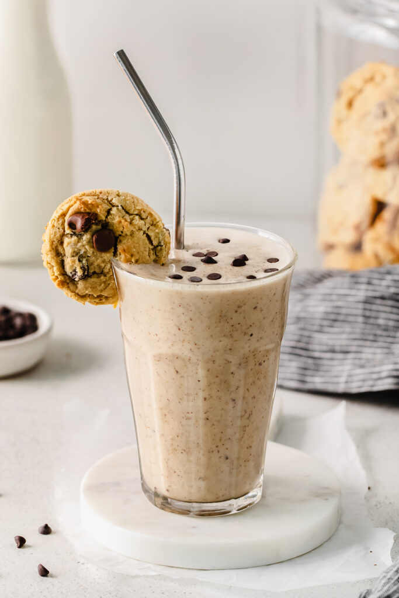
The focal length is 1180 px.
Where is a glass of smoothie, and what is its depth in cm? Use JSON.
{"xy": [206, 365], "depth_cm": 56.0}
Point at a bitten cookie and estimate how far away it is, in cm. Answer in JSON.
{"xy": [100, 242], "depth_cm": 55.1}
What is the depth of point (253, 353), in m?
0.57
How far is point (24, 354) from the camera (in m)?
0.77
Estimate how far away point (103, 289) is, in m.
0.57
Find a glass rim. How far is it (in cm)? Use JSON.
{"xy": [218, 284], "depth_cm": 53.9}
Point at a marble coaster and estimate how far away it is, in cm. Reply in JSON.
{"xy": [219, 537], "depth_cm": 56.6}
